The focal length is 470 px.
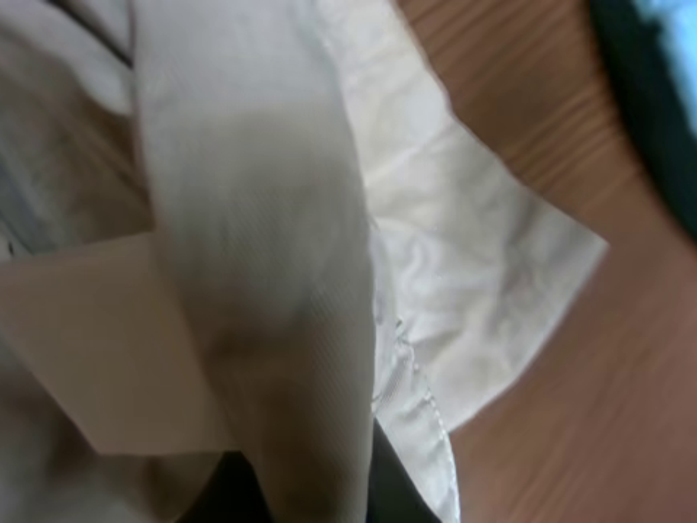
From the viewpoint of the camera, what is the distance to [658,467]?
33.5cm

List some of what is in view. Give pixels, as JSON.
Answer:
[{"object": "cloth", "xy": [253, 218]}]

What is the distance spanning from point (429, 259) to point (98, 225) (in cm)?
15.5

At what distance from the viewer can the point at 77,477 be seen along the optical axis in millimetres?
168

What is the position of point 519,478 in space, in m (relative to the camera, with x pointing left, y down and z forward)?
(-0.098, 0.126, 0.280)

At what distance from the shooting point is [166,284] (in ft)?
0.500

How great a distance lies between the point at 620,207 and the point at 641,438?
0.155m

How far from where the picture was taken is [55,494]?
0.165 metres

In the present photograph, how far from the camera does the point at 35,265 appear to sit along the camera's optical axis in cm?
15.3

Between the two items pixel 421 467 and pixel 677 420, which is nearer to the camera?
pixel 421 467

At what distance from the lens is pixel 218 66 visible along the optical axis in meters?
0.180

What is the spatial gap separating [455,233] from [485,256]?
24mm

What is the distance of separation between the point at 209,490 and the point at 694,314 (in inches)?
15.42

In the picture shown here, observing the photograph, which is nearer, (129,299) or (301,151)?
(129,299)

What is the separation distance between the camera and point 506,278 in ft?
0.884

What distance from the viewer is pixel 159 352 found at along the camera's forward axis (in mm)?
155

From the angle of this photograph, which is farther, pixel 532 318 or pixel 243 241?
pixel 532 318

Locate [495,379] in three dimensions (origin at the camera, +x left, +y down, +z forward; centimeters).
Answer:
(-8.2, 6.6, 26.9)
